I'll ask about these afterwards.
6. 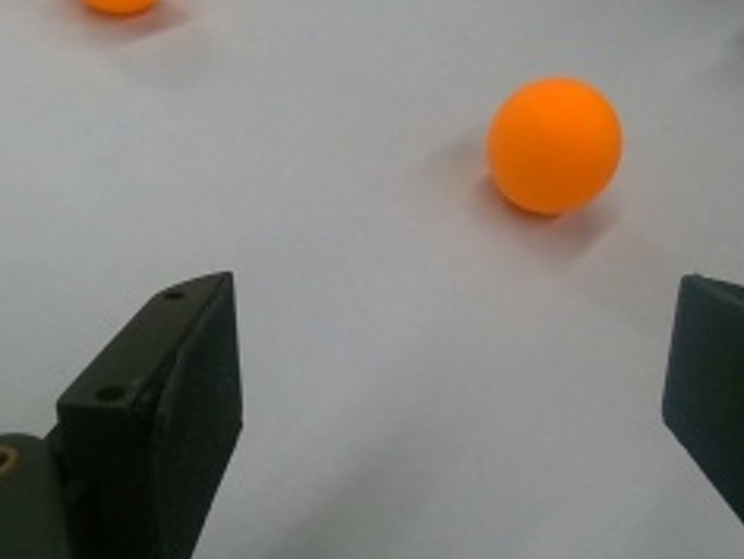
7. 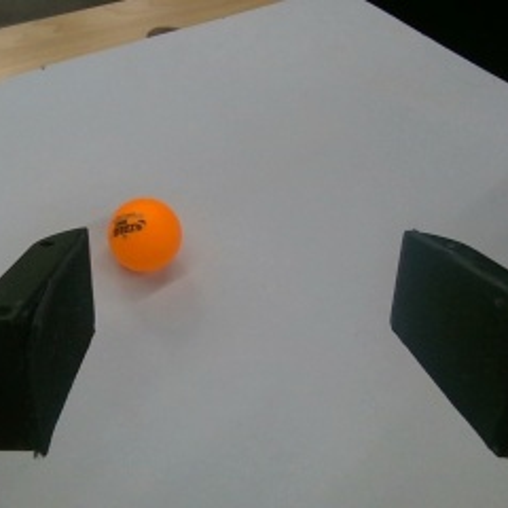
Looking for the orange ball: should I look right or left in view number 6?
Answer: Right
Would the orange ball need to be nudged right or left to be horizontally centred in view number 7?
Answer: Right
